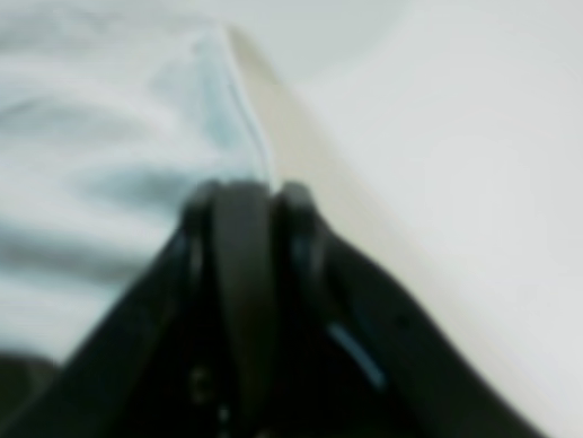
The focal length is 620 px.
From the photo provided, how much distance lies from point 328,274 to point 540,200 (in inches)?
4.70

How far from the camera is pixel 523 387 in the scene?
160 millimetres

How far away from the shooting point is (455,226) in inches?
7.33

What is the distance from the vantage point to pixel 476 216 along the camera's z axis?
18.8cm

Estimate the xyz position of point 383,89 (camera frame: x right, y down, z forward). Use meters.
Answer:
(0.031, -0.043, 0.215)

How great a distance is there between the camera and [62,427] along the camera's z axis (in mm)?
63

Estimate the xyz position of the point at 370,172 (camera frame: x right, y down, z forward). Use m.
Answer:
(0.025, -0.014, 0.198)

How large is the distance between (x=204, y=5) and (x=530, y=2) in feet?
0.388

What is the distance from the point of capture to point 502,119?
20.6cm

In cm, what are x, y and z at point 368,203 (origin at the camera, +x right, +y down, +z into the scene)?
(2.3, -0.4, 19.2)

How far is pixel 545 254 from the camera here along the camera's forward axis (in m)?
0.180

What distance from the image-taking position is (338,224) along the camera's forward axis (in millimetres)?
188

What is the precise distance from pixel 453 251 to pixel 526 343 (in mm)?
33

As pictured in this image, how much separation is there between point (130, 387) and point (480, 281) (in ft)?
0.424

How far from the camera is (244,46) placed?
0.226 meters

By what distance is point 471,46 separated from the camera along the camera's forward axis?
0.222 m

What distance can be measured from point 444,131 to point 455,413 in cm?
15.0

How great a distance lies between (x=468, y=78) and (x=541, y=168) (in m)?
0.041
